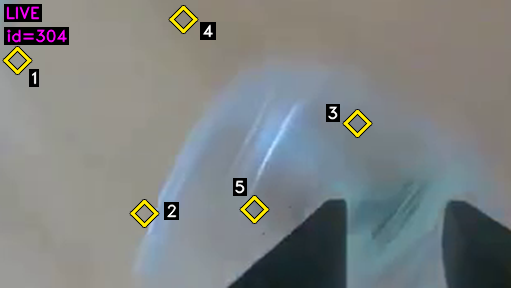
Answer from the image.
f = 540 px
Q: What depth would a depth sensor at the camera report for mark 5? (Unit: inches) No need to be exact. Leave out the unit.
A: 8
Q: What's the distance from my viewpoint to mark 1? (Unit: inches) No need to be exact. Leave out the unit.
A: 9
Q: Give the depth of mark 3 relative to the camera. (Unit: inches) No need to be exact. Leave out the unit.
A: 7
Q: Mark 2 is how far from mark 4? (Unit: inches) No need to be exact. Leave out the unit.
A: 3
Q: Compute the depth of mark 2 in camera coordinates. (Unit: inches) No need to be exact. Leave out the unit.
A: 9
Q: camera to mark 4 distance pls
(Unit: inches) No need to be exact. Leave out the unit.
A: 8
